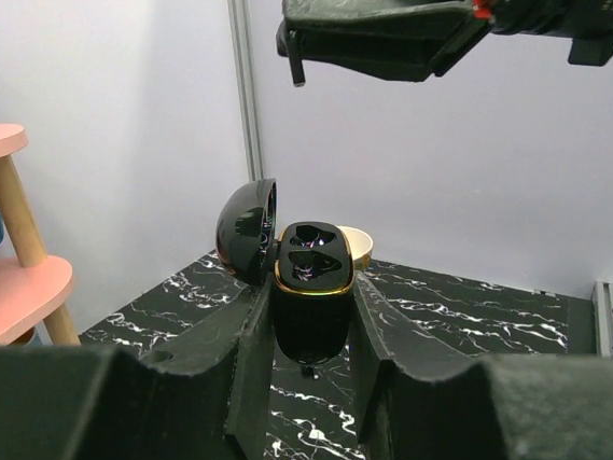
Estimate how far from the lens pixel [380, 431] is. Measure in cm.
6.8

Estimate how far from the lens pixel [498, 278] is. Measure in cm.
79.1

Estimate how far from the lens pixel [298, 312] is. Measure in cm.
11.7

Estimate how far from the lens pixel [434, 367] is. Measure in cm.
6.7

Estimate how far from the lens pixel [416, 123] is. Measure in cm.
79.4

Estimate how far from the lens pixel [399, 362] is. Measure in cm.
7.1

